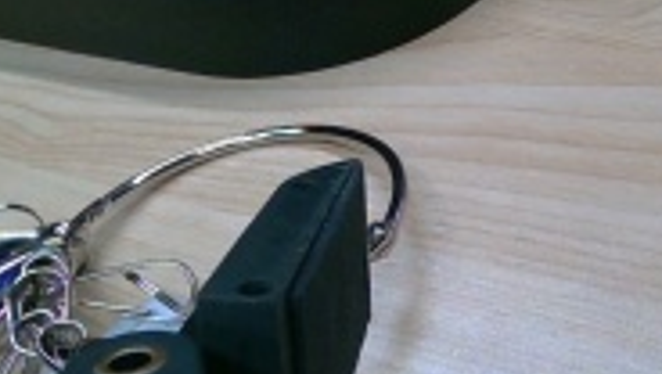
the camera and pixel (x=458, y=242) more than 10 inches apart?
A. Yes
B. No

B

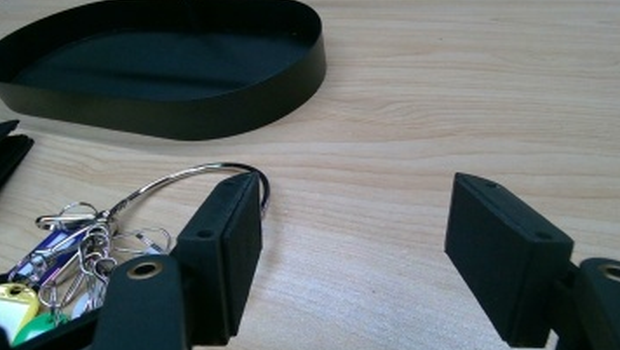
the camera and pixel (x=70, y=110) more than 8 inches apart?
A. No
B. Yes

B

